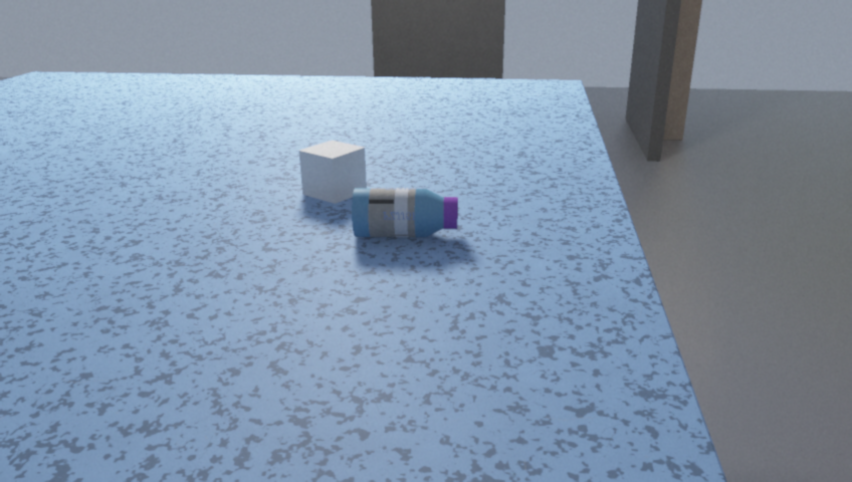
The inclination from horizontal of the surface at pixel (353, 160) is 90 degrees.
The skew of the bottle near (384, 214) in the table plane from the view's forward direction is 87 degrees.
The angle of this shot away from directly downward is 66 degrees.
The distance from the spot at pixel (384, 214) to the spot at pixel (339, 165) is 12.7 cm.
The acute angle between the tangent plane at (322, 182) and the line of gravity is 0 degrees.
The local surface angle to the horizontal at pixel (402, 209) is 61 degrees.
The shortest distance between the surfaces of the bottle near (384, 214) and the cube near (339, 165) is 7.0 cm.
